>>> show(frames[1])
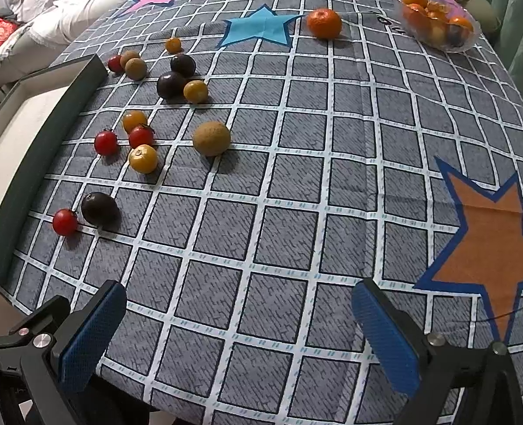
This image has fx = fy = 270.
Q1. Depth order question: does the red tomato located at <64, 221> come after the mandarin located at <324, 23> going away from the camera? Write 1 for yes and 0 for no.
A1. 0

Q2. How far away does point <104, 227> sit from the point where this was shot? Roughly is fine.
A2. approximately 18 centimeters

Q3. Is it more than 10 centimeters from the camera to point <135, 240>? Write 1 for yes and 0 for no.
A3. 1

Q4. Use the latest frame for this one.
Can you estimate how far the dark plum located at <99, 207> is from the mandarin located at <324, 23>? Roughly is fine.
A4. approximately 28 centimeters

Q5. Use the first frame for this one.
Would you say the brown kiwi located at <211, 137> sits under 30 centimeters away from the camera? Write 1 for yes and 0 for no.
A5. 1

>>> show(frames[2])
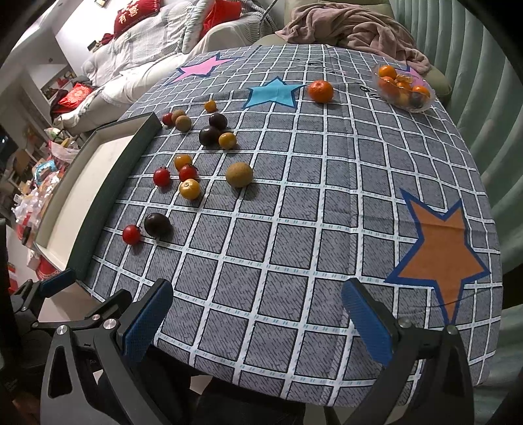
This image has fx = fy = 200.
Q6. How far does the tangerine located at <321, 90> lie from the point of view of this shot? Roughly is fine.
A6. approximately 24 centimeters

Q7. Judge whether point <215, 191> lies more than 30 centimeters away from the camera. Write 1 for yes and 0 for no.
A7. 0

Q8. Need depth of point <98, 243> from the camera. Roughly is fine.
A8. approximately 21 centimeters

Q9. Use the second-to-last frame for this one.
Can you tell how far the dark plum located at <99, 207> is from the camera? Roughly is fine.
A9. approximately 17 centimeters

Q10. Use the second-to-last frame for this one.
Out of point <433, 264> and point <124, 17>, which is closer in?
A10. point <433, 264>

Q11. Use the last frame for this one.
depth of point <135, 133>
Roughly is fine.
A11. approximately 25 centimeters

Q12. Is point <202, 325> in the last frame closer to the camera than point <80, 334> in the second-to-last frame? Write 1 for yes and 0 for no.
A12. 0

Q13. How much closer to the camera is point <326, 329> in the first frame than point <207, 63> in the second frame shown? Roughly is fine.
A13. 31 centimeters

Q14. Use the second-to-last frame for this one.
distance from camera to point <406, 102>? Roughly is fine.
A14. approximately 20 centimeters

